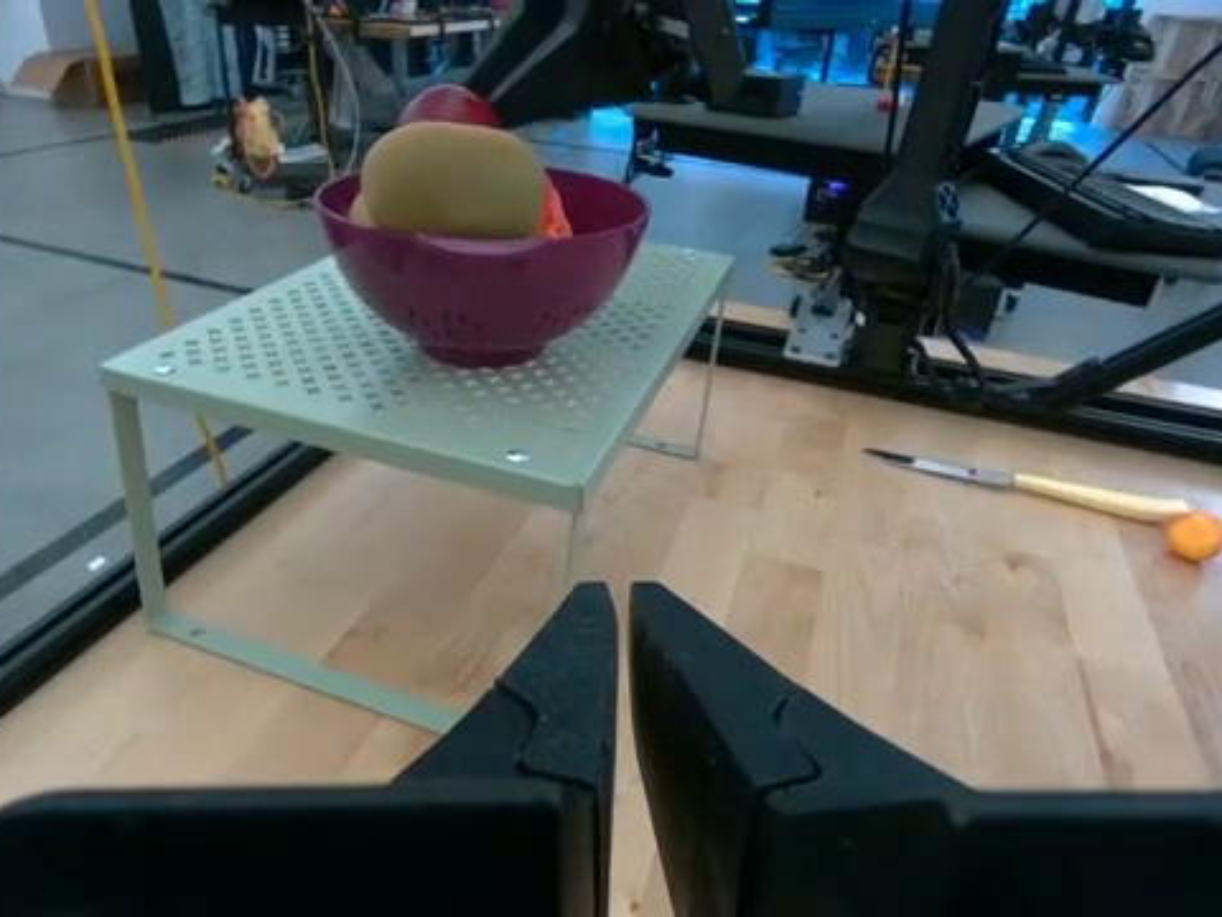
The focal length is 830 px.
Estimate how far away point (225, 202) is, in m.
4.09
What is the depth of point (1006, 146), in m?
1.20
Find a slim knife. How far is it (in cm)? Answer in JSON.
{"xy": [1139, 508], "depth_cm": 57.7}
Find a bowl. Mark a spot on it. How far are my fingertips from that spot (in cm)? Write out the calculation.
Where the fingertips would meet: at (614, 610), depth ≈ 11.0 cm
Bowl: at (484, 301), depth ≈ 32.7 cm
Forward = object depth - fingertip depth = 32.7 - 11.0 = 21.7 cm
Right of the fingertips ≈ -3.1 cm
Down from the fingertips ≈ -8.4 cm
Straight-line distance = √(forward² + right² + down²) = √(21.7² + (-3.1)² + (-8.4)²) = 23.5 cm
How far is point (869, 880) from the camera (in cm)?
4.4
